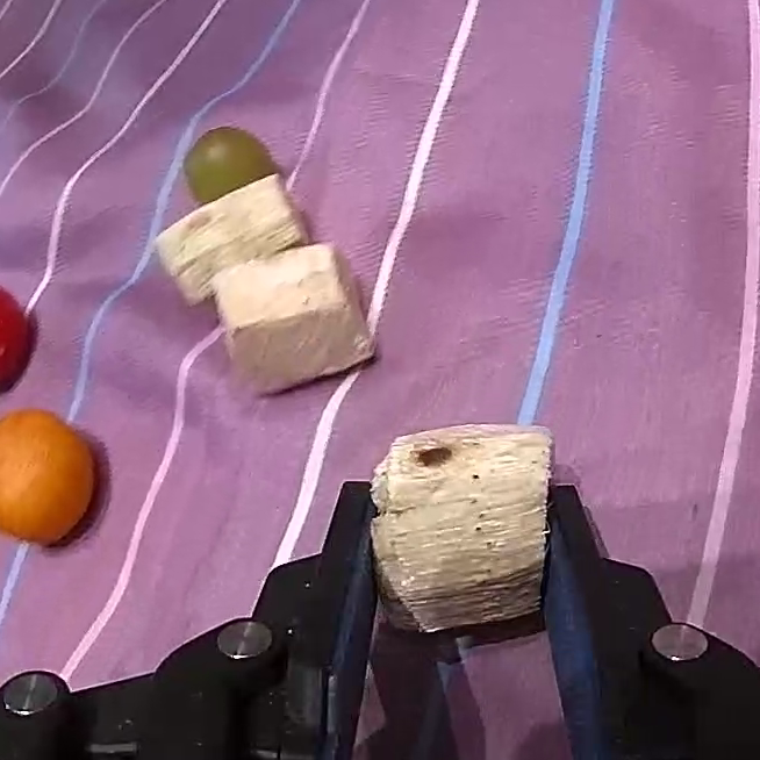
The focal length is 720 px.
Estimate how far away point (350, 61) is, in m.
0.213
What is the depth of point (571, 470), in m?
0.139
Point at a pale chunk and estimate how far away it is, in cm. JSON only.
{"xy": [465, 525], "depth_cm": 10.3}
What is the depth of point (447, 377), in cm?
15.7
